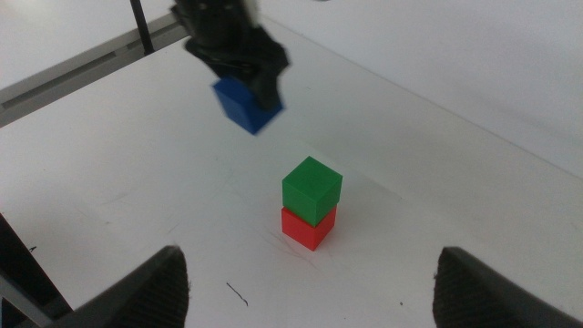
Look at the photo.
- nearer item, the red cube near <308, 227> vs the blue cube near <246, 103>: blue cube
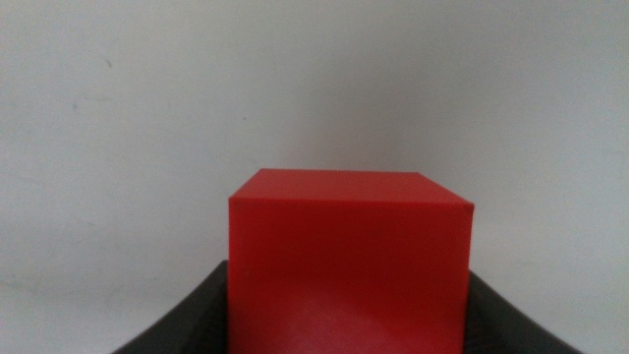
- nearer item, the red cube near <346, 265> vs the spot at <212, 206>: red cube near <346, 265>
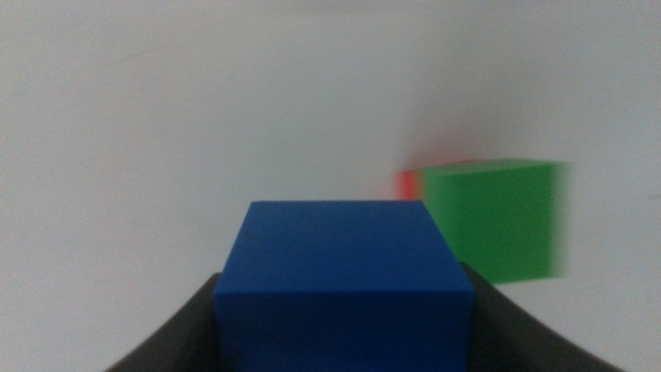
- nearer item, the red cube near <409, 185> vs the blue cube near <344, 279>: blue cube
